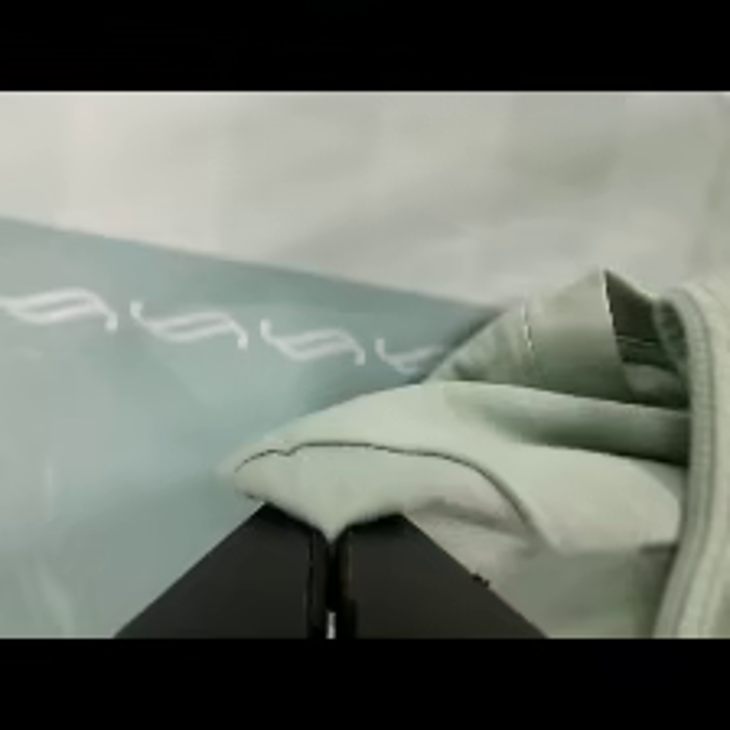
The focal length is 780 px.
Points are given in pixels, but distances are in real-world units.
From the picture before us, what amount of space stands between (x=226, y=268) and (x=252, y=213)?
0.02 metres

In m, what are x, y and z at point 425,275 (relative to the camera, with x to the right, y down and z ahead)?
(0.025, -0.030, 0.231)

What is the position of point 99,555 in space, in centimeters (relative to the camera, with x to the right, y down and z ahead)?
(-6.7, 5.0, 21.8)

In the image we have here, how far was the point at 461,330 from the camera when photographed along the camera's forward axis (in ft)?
0.78

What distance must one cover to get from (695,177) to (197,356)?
17.1cm

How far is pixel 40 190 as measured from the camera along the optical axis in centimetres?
19.4

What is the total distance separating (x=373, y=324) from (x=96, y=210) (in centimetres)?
8.2

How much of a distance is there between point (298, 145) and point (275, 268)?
0.03 m

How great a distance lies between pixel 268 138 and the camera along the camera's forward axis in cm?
20.9

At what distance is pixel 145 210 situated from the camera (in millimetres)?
202

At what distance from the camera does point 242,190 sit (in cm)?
20.9

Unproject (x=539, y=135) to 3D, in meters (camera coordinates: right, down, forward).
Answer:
(0.059, -0.073, 0.234)

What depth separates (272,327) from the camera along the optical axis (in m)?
0.22

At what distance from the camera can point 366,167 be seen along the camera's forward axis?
21.9 centimetres

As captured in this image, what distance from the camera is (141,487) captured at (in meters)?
0.22

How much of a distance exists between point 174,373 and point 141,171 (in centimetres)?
5.4

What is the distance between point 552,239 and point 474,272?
28mm

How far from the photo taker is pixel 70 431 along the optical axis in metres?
0.21
